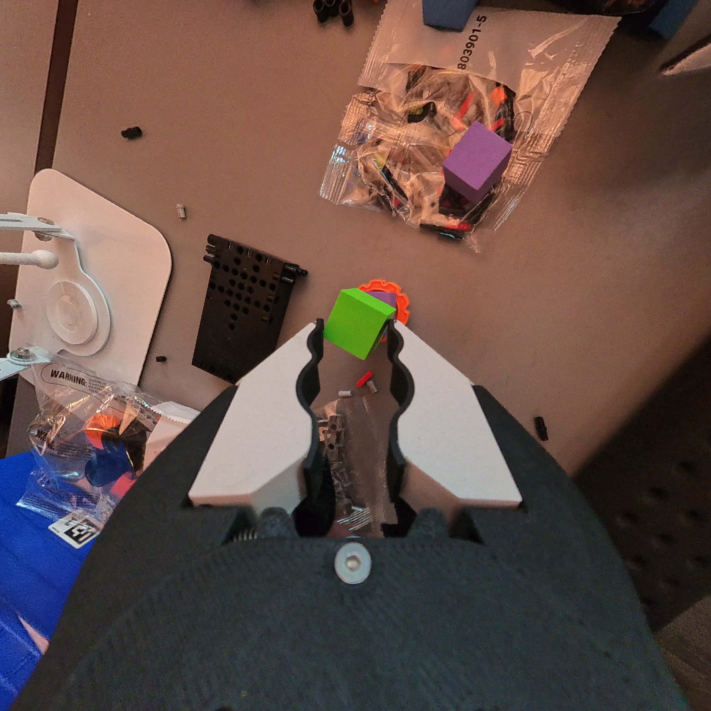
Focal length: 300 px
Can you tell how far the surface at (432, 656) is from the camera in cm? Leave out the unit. 4.0
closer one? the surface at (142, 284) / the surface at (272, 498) surface at (272, 498)
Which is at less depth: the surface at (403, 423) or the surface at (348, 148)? surface at (403, 423)
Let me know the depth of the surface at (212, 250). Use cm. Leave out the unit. 22.6
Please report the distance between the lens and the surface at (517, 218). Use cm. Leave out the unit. 18.8
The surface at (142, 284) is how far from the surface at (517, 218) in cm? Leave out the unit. 30.6
